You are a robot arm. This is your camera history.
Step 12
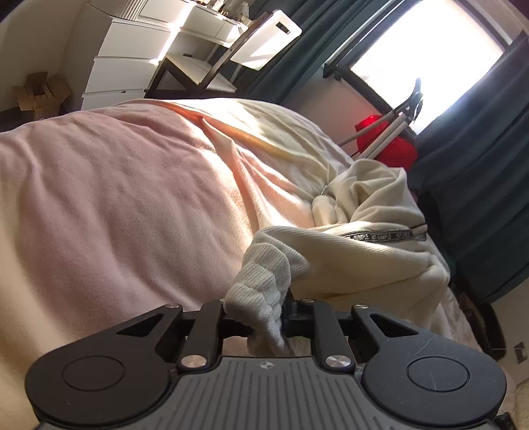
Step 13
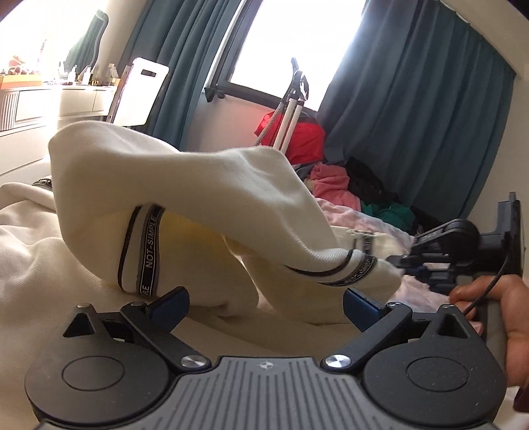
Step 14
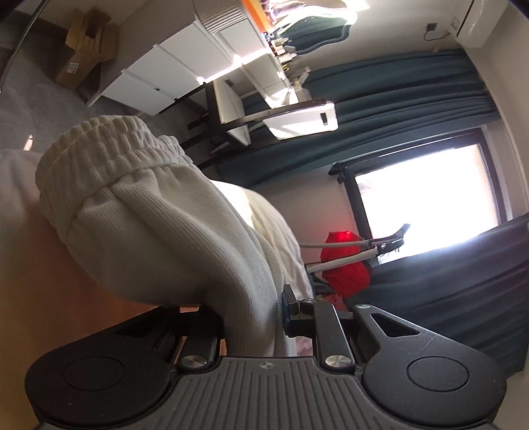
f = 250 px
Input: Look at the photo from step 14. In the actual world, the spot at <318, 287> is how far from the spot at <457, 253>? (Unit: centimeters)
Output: 111.3 centimeters
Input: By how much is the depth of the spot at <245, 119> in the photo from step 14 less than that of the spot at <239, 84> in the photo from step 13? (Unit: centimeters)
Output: 45.3 centimeters
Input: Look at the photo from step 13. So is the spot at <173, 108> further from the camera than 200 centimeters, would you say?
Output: nope
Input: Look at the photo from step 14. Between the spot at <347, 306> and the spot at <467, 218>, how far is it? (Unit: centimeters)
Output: 123.7 centimeters
